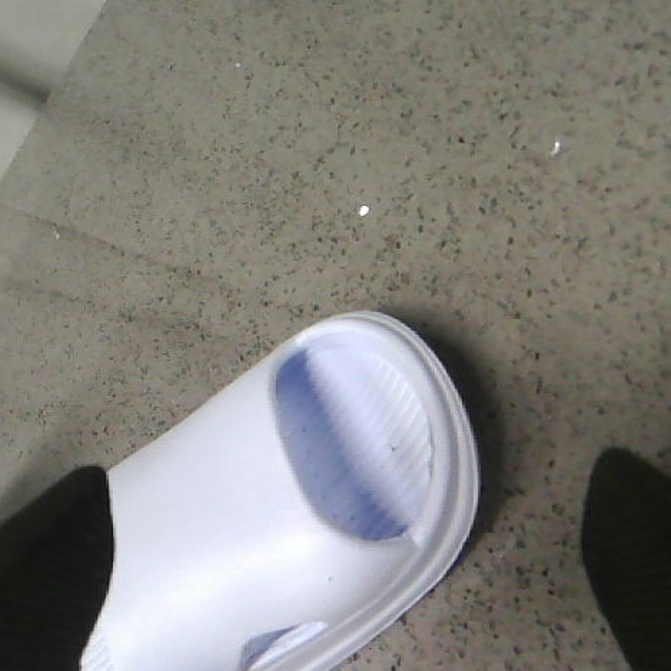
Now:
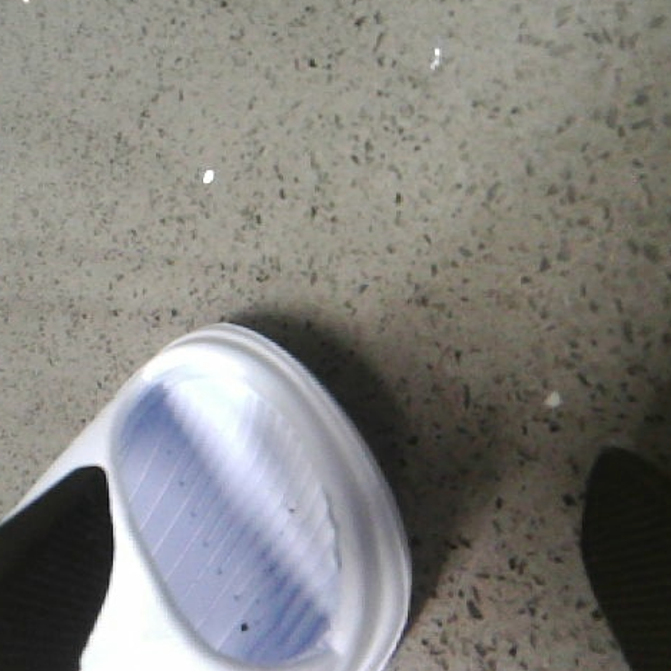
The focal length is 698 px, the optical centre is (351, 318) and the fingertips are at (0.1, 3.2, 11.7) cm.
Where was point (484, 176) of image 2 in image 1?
[577, 232]
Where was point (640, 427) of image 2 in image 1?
[663, 414]
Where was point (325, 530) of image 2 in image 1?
[421, 456]
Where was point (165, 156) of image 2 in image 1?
[331, 192]
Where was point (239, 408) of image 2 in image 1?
[367, 371]
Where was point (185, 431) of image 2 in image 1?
[317, 387]
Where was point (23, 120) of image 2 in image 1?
[217, 153]
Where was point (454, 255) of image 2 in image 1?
[546, 284]
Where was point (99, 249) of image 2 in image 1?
[262, 255]
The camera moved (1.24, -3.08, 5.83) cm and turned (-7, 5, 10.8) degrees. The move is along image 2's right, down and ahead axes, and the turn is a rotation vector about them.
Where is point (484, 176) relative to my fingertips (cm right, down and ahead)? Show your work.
Same point in image 1: (577, 232)
Lens distortion: small
Without the rotation = (577, 232) rotated by (7, -5, -10.8) degrees = (489, 111)
Disparity in y = 111 - 176 = -65 px
Pixels from centre = 111 - 318 = -207 px
Depth = (focal length · move down - pixels from centre · move ahead) / disparity = (698 · (-3.08) - (-207) · 5.83) / (-65) = (-2149.84 - (-1206.81)) / (-65) = -943.03 / (-65) = 14.5 cm
Right of the camera = (x - centre x) · depth / focal length = (484 - 351) · 14.5 / 698 = 2.8 cm
Down from the camera = (y - centre y) · depth / focal length = (176 - 318) · 14.5 / 698 = -2.9 cm
Offset = (right, down, depth) - fingertips = (2.8, -2.9, 14.5) - (0.1, 3.2, 11.7) = (2.7, -6.1, 2.8) cm
Would the fingertips close on that exact spot? no
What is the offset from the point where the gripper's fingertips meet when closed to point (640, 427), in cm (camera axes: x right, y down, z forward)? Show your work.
Same point in image 1: (663, 414)
Lens distortion: small
Without the rotation = (663, 414) rotated by (7, -5, -10.8) degrees = (596, 275)
Disparity in y = 275 - 427 = -152 px
Pixels from centre = 275 - 318 = -43 px
Depth = (focal length · move down - pixels from centre · move ahead) / disparity = (698 · (-3.08) - (-43) · 5.83) / (-152) = (-2149.84 - (-250.69)) / (-152) = -1899.15 / (-152) = 12.5 cm
Right of the camera = (x - centre x) · depth / focal length = (640 - 351) · 12.5 / 698 = 5.2 cm
Down from the camera = (y - centre y) · depth / focal length = (427 - 318) · 12.5 / 698 = 2.0 cm
Offset = (right, down, depth) - fingertips = (5.2, 2.0, 12.5) - (0.1, 3.2, 11.7) = (5.1, -1.2, 0.8) cm
Would the fingertips close on that exact spot? no
